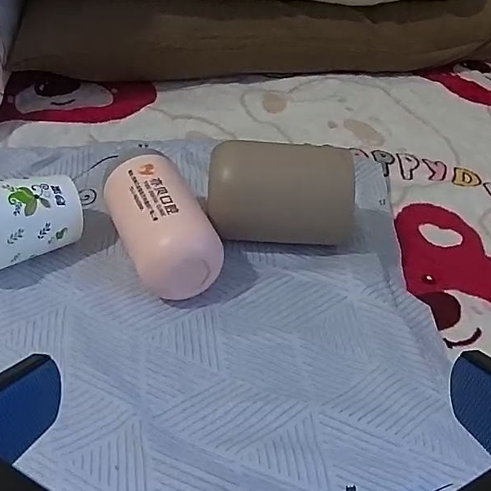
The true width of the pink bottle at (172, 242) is 0.058 m.
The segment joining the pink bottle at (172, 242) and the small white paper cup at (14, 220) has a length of 0.111 m.
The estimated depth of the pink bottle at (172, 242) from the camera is 0.379 m.
